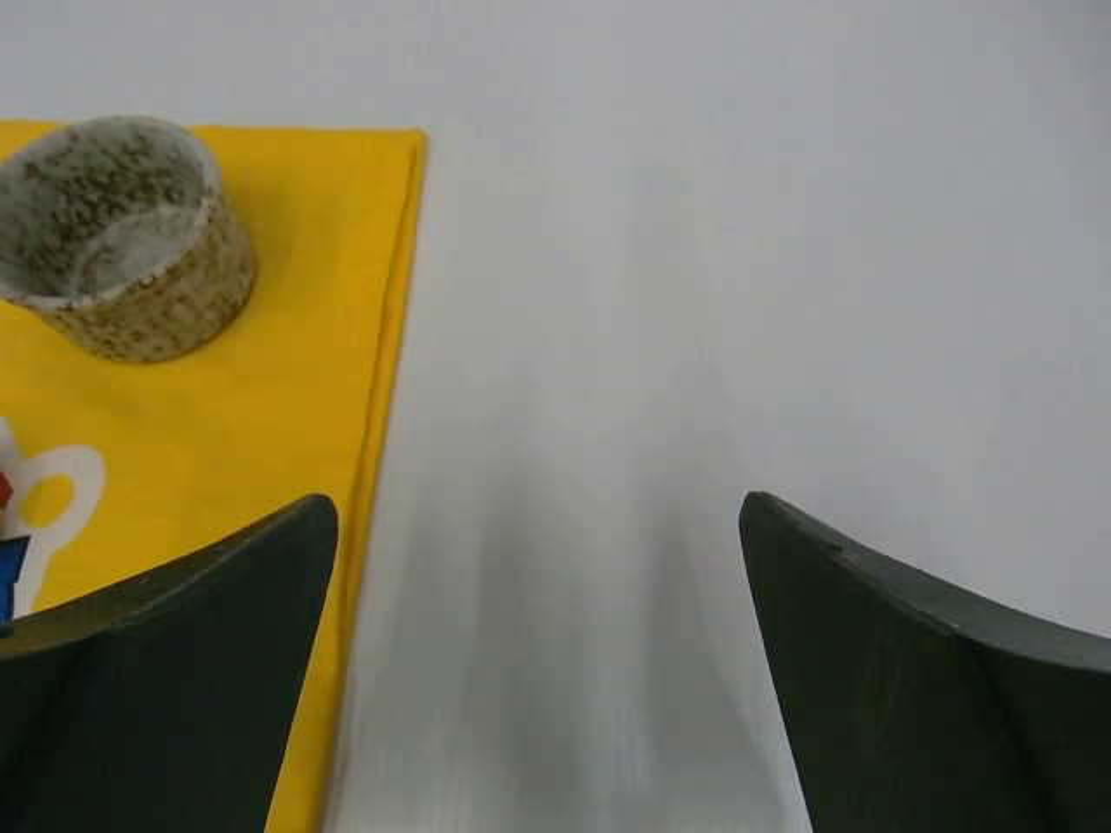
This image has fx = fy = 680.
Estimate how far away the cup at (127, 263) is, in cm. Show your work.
Physical span ≈ 7.6 cm
Edges: (127, 117), (127, 360)
Span in pixels = 360 − 117 = 243 px
Depth = focal length × physical span / span in pixels = 680 × 7.6 / 243 = 21.3 cm
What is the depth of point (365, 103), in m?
0.267
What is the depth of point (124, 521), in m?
0.193
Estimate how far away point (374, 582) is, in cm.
18.8
